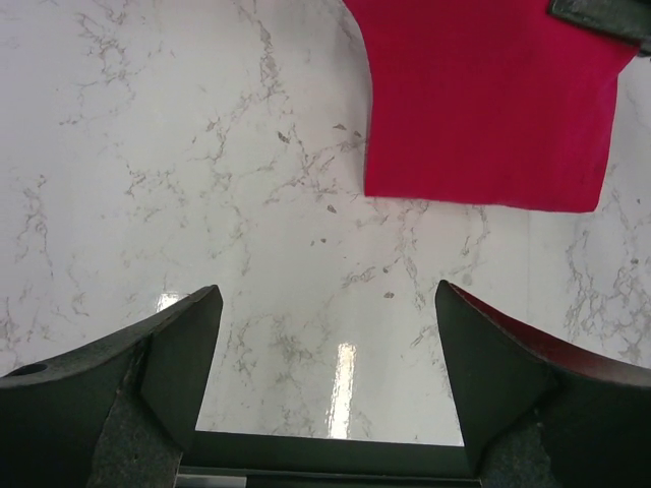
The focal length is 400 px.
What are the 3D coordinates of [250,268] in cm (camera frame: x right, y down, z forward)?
(-7.5, 2.2, 37.3)

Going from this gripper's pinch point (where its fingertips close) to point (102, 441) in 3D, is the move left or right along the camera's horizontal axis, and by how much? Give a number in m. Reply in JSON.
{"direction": "left", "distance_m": 0.041}

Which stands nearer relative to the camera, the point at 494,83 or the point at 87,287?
the point at 494,83

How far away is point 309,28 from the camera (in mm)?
436

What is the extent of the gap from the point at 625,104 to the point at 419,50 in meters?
0.411

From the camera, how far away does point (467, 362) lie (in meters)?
0.115

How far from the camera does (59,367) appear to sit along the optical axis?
76 mm

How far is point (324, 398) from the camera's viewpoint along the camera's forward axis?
1.210 feet

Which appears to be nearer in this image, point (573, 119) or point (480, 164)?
point (573, 119)

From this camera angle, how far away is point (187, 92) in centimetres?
38.8

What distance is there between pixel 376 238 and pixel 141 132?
0.248 metres

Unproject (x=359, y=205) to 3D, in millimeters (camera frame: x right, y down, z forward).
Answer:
(29, -41, 413)

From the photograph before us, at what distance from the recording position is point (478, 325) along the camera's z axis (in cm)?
10.6

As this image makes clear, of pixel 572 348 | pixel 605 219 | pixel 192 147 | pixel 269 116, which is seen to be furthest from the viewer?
pixel 605 219

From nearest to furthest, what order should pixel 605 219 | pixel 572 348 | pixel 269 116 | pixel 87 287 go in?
pixel 572 348 < pixel 87 287 < pixel 269 116 < pixel 605 219

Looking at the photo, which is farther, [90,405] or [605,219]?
[605,219]

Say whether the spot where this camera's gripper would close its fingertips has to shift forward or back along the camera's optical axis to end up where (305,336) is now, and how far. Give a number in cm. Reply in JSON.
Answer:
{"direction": "forward", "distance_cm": 22.5}

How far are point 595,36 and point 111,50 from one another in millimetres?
403

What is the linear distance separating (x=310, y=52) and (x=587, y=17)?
0.876 feet

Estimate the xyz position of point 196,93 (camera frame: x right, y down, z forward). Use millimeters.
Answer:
(-132, -150, 389)

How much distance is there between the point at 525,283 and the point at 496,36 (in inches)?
10.85

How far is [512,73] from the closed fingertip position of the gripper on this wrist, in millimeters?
241

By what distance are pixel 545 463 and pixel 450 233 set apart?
376 mm

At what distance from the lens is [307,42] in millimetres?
433

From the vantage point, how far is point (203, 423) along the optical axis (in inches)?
13.34

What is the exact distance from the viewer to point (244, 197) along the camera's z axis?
38.3 cm

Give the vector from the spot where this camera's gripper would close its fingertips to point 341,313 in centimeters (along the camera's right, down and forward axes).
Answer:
(1.1, 4.8, 23.8)
